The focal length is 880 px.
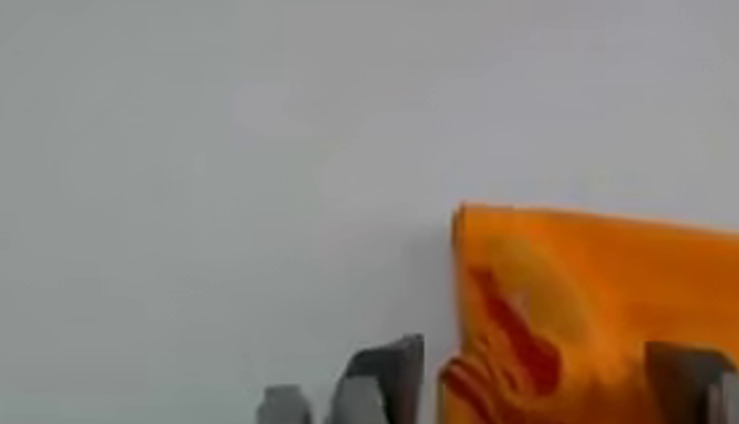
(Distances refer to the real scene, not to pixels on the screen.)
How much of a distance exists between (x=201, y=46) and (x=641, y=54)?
19.2 cm

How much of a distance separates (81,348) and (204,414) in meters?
0.038

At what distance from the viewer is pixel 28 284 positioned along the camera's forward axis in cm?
24.9

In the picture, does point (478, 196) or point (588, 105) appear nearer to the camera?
point (478, 196)

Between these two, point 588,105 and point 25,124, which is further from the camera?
point 588,105

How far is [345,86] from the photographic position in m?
0.341

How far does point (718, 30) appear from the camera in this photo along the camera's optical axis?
41.5 cm

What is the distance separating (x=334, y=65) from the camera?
1.159 feet

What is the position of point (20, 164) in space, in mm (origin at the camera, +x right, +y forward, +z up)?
(-107, 289, 15)

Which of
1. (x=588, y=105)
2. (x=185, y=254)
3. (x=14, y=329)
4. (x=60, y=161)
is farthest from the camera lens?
(x=588, y=105)

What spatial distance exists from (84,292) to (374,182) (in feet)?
0.315

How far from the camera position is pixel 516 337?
0.253m

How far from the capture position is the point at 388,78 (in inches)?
13.77

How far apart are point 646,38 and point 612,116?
3.09 inches

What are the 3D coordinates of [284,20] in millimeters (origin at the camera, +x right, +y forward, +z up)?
(-35, 380, 82)

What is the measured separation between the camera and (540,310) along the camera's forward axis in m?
0.254

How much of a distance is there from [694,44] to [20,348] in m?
0.314

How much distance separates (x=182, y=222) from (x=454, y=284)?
0.083 metres

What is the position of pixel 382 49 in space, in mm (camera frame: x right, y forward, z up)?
(6, 369, 68)

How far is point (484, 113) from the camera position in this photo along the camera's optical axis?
0.337 meters

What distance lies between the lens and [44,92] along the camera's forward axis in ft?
1.056

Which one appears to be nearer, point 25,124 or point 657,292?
point 657,292

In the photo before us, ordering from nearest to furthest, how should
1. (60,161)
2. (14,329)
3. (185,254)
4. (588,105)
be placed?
(14,329) → (185,254) → (60,161) → (588,105)
